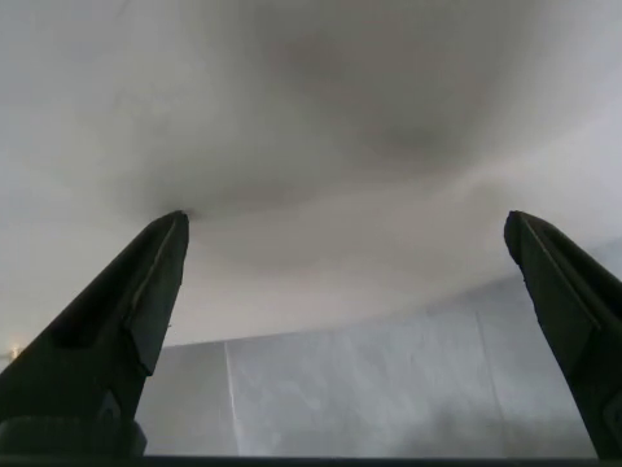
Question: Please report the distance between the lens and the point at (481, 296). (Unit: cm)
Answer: Somewhere near 64.7 centimeters.

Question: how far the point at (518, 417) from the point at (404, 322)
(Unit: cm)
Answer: Roughly 21.7 centimeters in a straight line.

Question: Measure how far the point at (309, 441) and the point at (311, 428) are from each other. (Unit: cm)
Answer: Roughly 2.5 centimeters in a straight line.

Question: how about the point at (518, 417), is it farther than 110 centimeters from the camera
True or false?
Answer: false

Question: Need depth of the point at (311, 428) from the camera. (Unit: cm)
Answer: It's 81.1 centimeters away.

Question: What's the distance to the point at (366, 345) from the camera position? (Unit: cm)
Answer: Depth: 76.2 centimeters.

